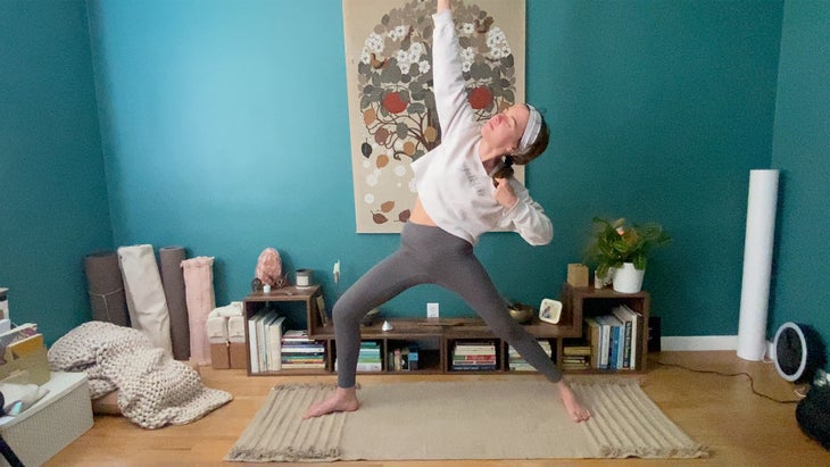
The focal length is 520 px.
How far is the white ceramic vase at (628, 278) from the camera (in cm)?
281.2
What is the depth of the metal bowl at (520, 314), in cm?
295.5
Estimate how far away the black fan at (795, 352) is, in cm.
260.4
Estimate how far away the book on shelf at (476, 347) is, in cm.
288.5
